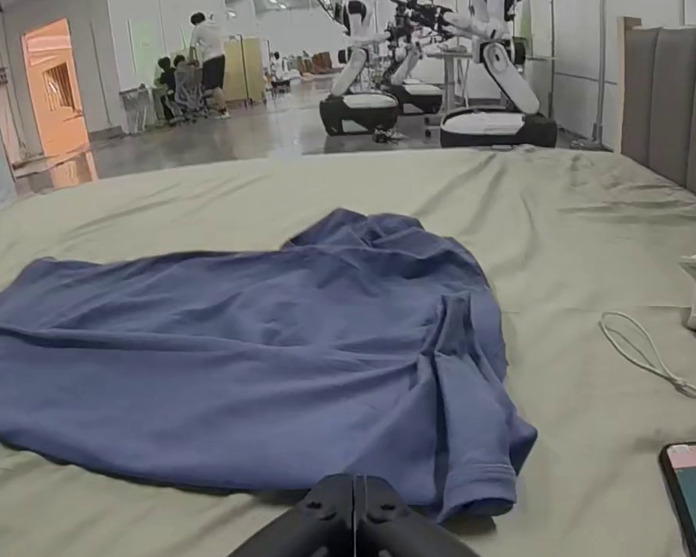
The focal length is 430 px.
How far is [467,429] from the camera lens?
9.08 inches

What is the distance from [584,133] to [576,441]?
375.0 cm

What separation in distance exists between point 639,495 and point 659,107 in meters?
0.93

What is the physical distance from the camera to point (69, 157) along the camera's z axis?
5.54 metres

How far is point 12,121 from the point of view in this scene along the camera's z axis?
19.796 ft

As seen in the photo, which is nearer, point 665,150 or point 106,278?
point 106,278

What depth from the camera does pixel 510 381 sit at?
314 millimetres

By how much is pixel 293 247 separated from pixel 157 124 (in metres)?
7.59

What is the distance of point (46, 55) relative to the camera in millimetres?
5930

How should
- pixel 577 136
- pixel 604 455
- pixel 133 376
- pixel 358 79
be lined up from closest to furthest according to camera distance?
1. pixel 604 455
2. pixel 133 376
3. pixel 577 136
4. pixel 358 79

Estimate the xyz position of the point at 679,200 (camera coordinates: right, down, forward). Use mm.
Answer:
(613, -152, 646)

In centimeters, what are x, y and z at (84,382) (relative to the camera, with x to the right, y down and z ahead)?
(-22.5, 8.6, 32.0)

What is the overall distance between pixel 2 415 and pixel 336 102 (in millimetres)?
3907

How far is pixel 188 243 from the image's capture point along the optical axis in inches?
24.08

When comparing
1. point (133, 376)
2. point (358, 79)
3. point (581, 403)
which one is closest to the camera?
point (581, 403)

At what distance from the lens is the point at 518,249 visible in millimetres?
512

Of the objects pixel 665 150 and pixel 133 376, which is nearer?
pixel 133 376

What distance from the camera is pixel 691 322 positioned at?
1.121 ft

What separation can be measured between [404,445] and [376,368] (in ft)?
0.24

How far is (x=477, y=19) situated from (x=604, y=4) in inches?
51.29

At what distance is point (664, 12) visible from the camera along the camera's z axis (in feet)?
5.92

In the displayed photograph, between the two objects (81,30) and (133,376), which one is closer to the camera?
(133,376)

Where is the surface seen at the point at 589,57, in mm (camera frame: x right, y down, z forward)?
(1953, -1817, 2899)
